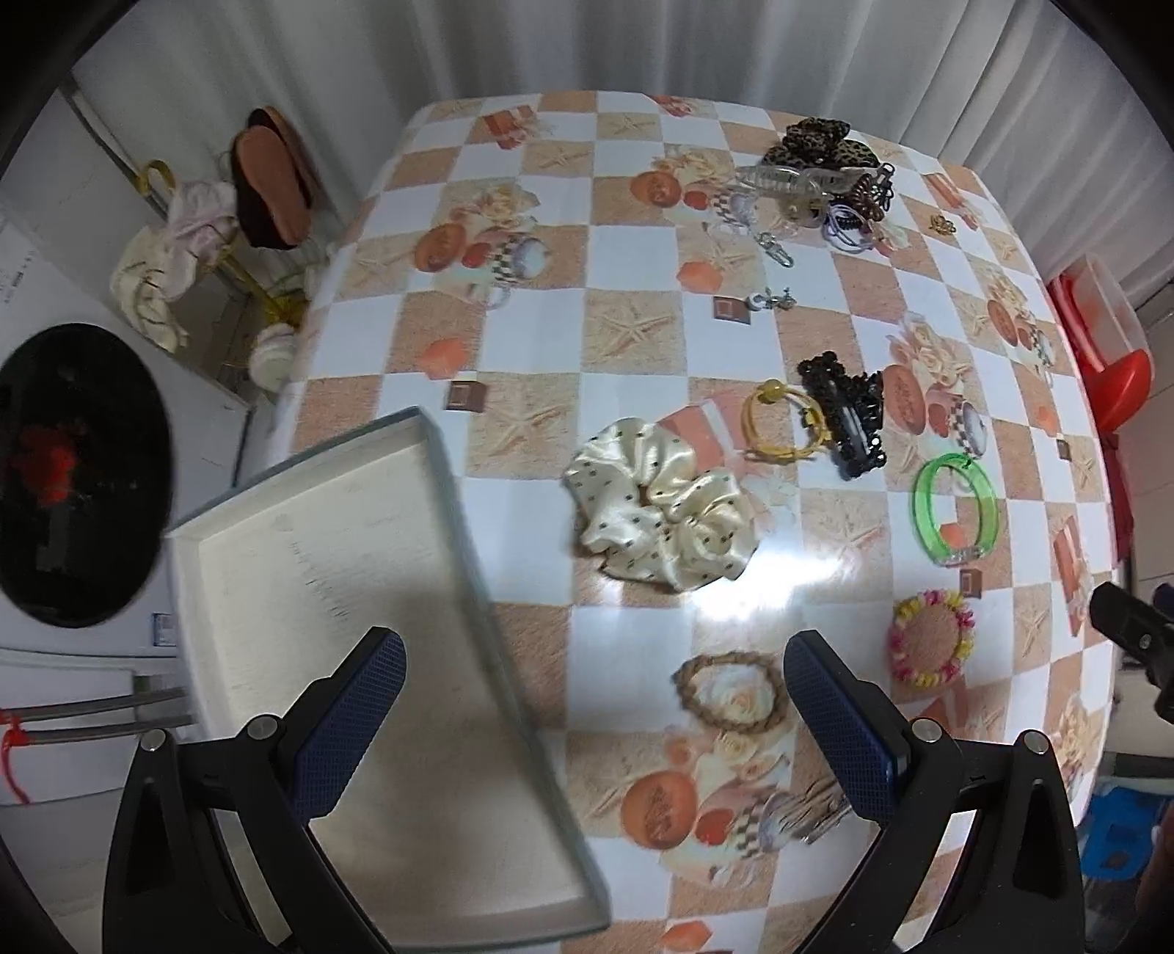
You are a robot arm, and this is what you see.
Planning a pinch grasp on the cream dotted satin scrunchie at x=674, y=525: how wide is it in cm? 7.1 cm
What is the true length of the cream dotted satin scrunchie at x=674, y=525, not its size in pixels in cm? 10.3 cm
